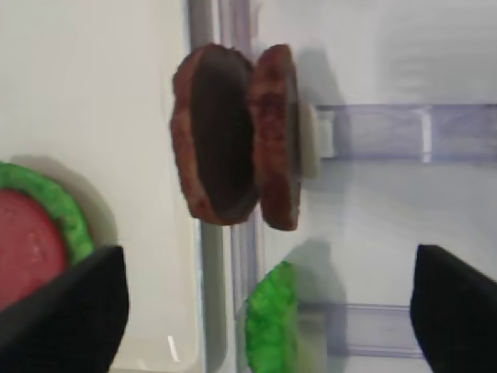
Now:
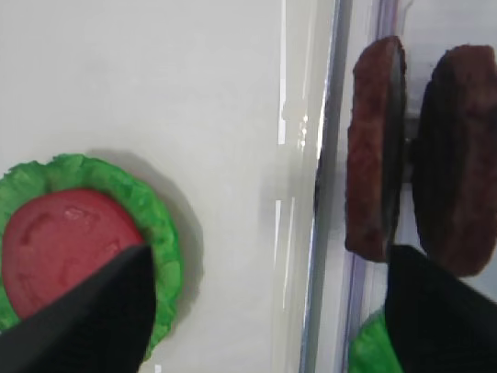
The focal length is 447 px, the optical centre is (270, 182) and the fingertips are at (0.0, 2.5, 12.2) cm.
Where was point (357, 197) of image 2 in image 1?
[183, 174]
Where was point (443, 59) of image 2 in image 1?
[260, 58]
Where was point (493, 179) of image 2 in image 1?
[270, 149]
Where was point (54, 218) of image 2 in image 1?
out of view
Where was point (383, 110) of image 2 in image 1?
[189, 104]
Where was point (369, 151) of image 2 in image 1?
[182, 136]
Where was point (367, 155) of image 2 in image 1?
[182, 140]
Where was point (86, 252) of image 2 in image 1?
[10, 242]
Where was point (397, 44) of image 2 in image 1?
[217, 49]
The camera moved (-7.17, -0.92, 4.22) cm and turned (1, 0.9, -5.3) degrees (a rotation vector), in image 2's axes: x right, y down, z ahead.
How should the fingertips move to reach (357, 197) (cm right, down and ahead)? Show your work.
Match in image 1: (183, 174)
Lens distortion: small
Without the rotation = (183, 174) rotated by (-1, -0.9, 5.3) degrees = (176, 173)
Disparity in x = 176 - 357 = -181 px
Pixels from centre = 176 - 270 = -94 px
Depth = (focal length * move right - pixels from centre * move ahead) / disparity = (447 * (-7.17) - (-94) * 4.22) / (-181) = (-3204.99 - (-396.68)) / (-181) = -2808.31 / (-181) = 15.5 cm
Right of the camera = (x - centre x) * depth / focal length = (357 - 270) * 15.5 / 447 = 3.0 cm
Down from the camera = (y - centre y) * depth / focal length = (197 - 182) * 15.5 / 447 = 0.5 cm
From the fingertips = (right, down, depth) - fingertips = (3.0, 0.5, 15.5) - (0.0, 2.5, 12.2) = (3.0, -2.0, 3.3) cm
If I closed now, would that point be between the fingertips? no
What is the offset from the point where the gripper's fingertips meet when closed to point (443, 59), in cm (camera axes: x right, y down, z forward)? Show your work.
Match in image 1: (260, 58)
Lens distortion: small
Without the rotation = (260, 58) rotated by (-1, -0.9, 5.3) degrees = (264, 66)
Disparity in x = 264 - 443 = -179 px
Pixels from centre = 264 - 270 = -6 px
Depth = (focal length * move right - pixels from centre * move ahead) / disparity = (447 * (-7.17) - (-6) * 4.22) / (-179) = (-3204.99 - (-25.32)) / (-179) = -3179.67 / (-179) = 17.8 cm
Right of the camera = (x - centre x) * depth / focal length = (443 - 270) * 17.8 / 447 = 6.9 cm
Down from the camera = (y - centre y) * depth / focal length = (59 - 182) * 17.8 / 447 = -4.9 cm
From the fingertips = (right, down, depth) - fingertips = (6.9, -4.9, 17.8) - (0.0, 2.5, 12.2) = (6.9, -7.4, 5.6) cm
If I closed now, would that point be between the fingertips? no
